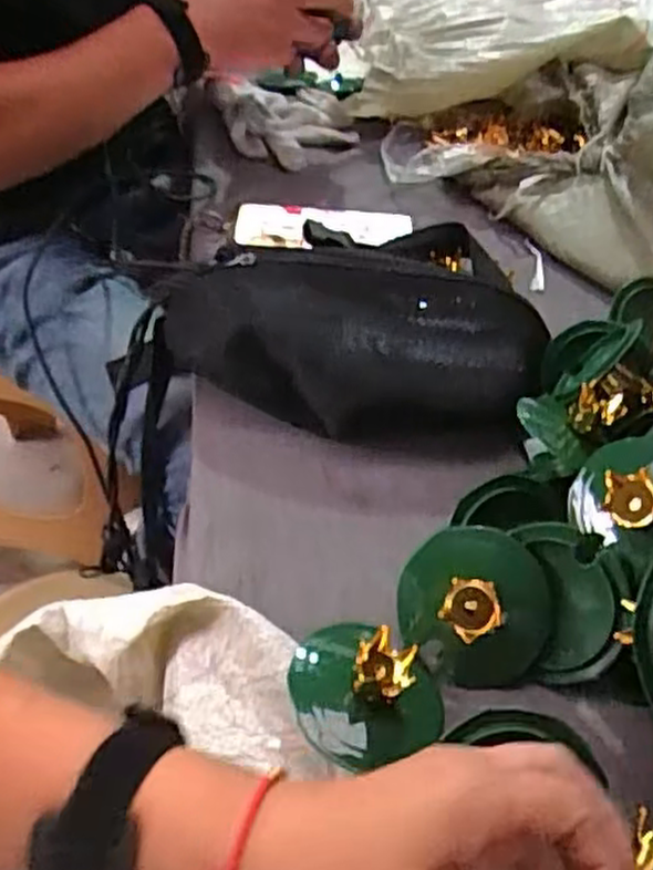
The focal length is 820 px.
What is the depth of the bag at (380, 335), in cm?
56.6
